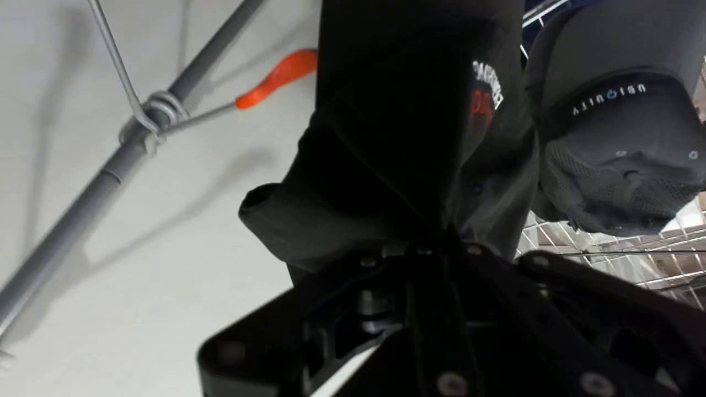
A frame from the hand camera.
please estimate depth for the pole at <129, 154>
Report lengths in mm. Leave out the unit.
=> 522
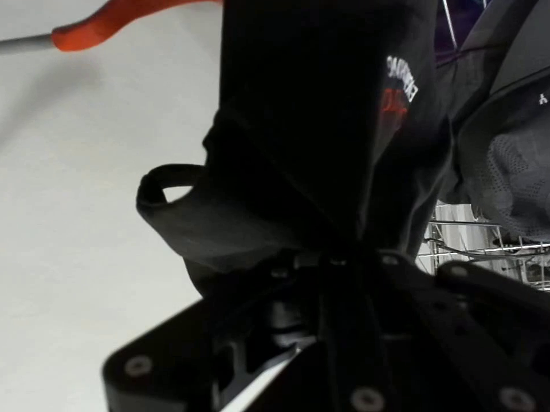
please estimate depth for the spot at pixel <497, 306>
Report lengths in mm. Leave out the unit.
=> 110
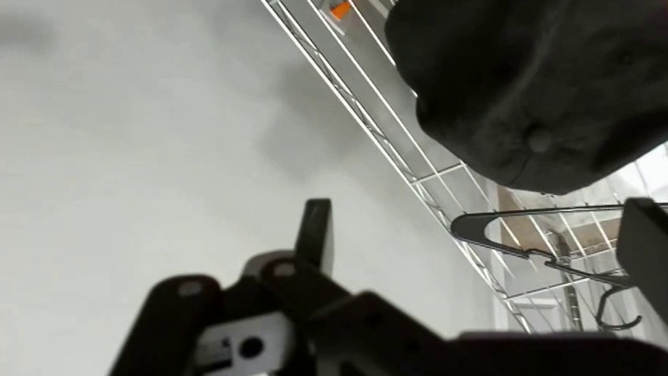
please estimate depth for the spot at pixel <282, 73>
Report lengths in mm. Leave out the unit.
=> 943
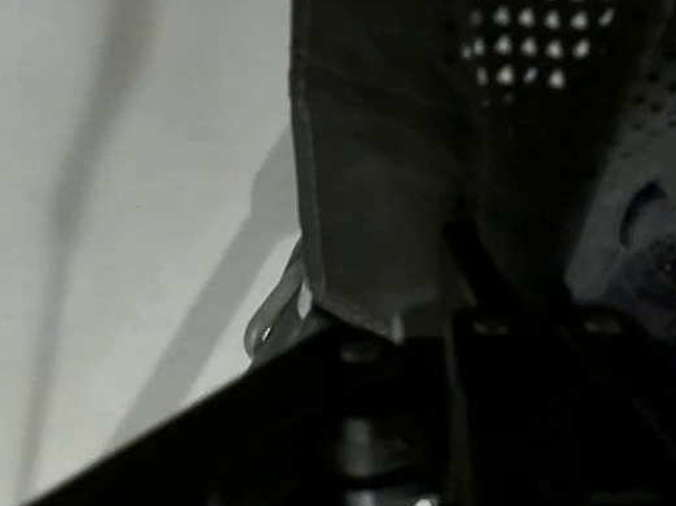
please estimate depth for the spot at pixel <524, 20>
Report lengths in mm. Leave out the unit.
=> 143
